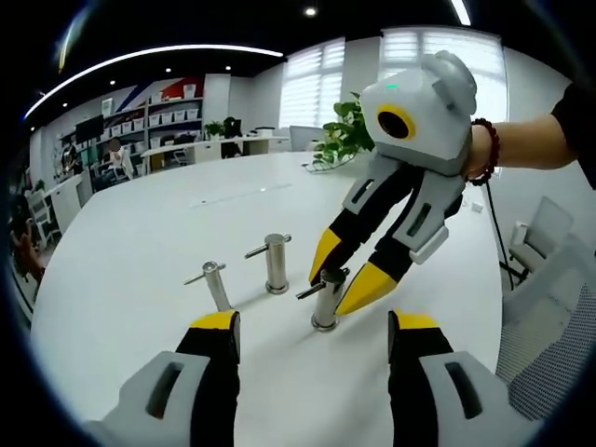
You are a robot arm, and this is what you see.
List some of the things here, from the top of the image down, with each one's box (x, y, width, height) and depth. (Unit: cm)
1. white window blind: [279, 39, 66, 89]; 315.9 cm
2. white storage bin: [183, 84, 13, 15]; 342.5 cm
3. green potted plant: [313, 92, 61, 77]; 73.1 cm
4. white storage bin: [161, 112, 12, 12]; 334.7 cm
5. green potted plant: [205, 121, 19, 19]; 280.2 cm
6. white desk: [141, 136, 149, 39]; 238.6 cm
7. white storage bin: [150, 137, 11, 12]; 339.0 cm

